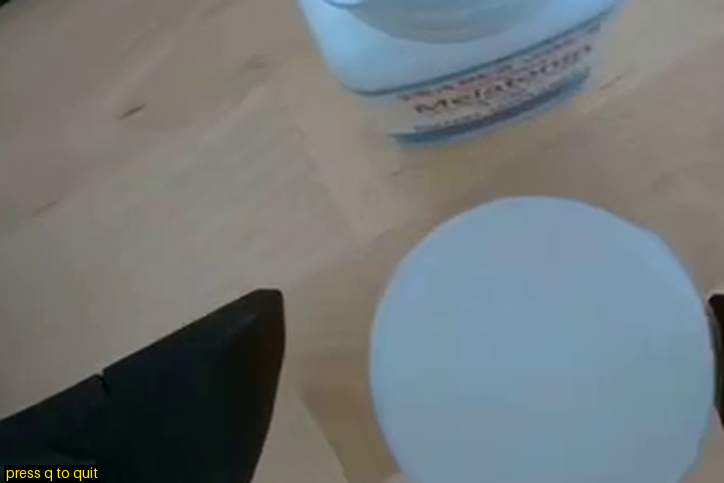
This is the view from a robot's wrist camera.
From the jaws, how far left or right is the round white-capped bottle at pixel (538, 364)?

Right 4 mm

